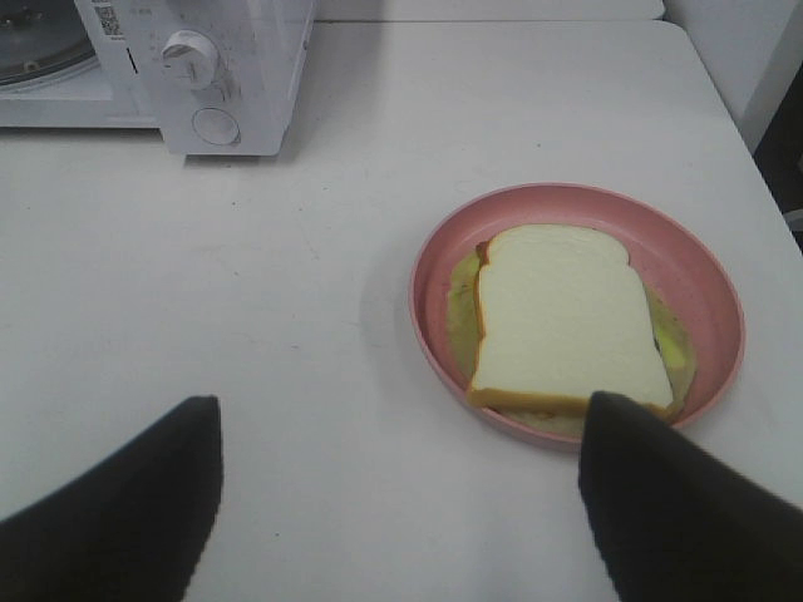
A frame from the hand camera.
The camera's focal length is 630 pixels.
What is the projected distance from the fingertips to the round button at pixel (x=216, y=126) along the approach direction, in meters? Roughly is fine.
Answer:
The round button at pixel (x=216, y=126) is 0.41m ahead.
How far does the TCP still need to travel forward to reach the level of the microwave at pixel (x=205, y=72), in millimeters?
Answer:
367mm in the pointing direction.
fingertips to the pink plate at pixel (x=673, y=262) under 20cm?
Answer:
no
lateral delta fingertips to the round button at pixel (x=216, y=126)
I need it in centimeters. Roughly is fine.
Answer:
About 14cm to the left.
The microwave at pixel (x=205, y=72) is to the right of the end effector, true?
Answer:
no
